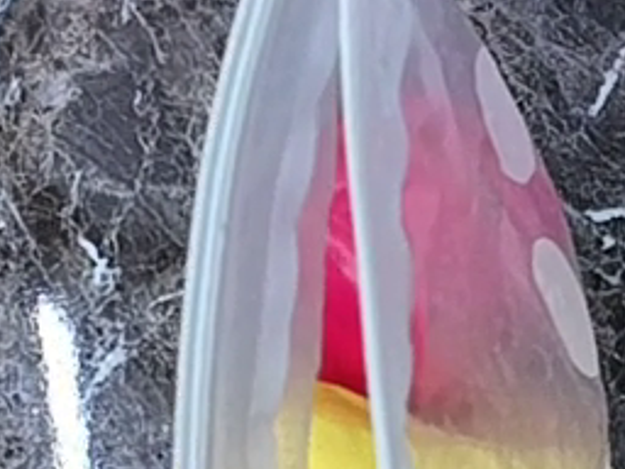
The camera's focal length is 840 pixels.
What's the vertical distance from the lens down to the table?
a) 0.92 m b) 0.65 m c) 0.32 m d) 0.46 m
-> c
